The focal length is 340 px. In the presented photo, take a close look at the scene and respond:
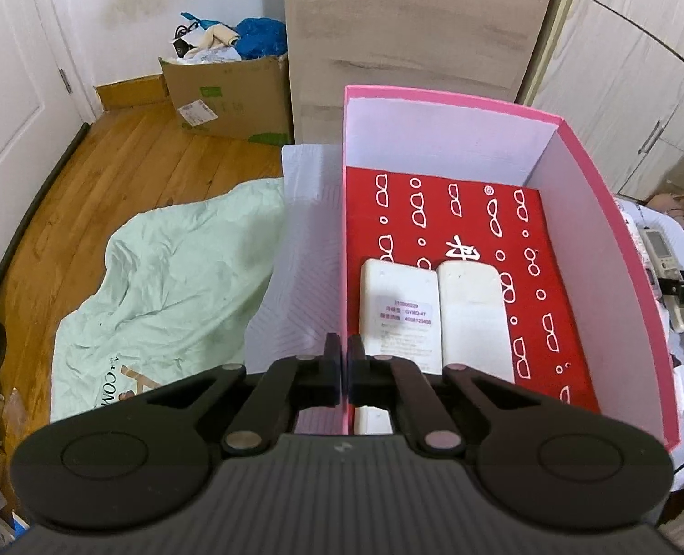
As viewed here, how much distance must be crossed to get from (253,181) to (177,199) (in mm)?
206

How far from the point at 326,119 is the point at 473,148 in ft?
1.521

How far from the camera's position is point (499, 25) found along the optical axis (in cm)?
41.5

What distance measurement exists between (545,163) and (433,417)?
1.020 ft

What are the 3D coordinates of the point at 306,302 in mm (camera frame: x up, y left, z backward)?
(-19, 27, -258)

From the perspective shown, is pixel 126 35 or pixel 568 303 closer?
pixel 568 303

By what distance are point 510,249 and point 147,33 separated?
117.1cm

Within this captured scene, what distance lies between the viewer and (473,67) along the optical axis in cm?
50.2

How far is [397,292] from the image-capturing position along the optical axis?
0.221 metres

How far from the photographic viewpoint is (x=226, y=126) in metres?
0.801

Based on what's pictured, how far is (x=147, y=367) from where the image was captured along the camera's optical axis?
1.764 feet

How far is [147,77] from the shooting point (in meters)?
0.882

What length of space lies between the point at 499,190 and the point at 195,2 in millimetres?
978

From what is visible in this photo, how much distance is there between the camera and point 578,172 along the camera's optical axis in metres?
0.231

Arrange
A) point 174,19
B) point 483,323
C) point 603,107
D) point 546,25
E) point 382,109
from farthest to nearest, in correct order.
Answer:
point 174,19, point 603,107, point 546,25, point 382,109, point 483,323

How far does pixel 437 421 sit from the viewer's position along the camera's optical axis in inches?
2.51

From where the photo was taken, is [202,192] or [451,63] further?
[202,192]

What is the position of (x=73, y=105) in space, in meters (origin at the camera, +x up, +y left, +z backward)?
(0.604, 0.962, -0.809)

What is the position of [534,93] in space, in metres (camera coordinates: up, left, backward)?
(0.344, -0.367, -0.499)

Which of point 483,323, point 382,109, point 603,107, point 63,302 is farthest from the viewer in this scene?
point 63,302

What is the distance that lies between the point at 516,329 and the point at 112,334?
2.132 feet

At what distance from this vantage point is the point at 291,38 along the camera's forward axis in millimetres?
497

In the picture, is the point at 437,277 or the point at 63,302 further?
the point at 63,302
